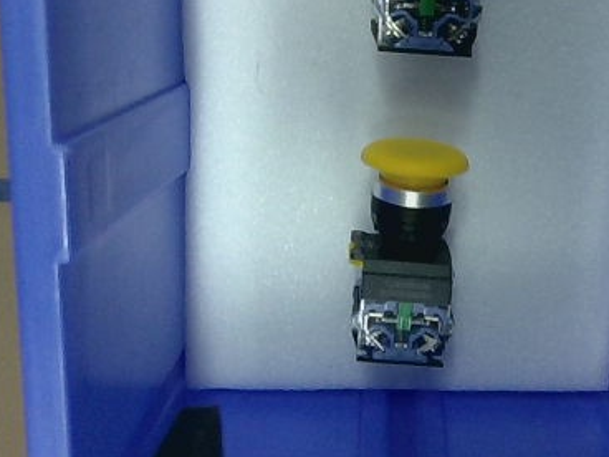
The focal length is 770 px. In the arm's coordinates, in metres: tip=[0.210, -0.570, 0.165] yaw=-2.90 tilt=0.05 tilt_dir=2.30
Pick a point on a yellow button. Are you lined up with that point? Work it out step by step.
Yellow button: pixel (411, 163)
Spot straight below the gripper: (433, 259)
Offset right in the image ≈ -0.007 m
Offset up in the image ≈ 0.034 m
Image right, in the arm's axes = (cos(yaw), sin(yaw)) = (cos(-2.90), sin(-2.90)) = (-0.971, -0.239)
Image up, in the arm's axes = (-sin(yaw), cos(yaw)) = (0.239, -0.971)
Move = offset right × image right + offset up × image up = -0.007 × (-0.971, -0.239) + 0.034 × (0.239, -0.971) = (0.015, -0.031) m
New position = tip + move = (0.210, -0.570) + (0.015, -0.031) = (0.225, -0.601) m
Distance to move = √(0.015² + (-0.031)²) = 0.034 m
Lined up (within 0.02 m)? 0.034 ≥ 0.02, so no
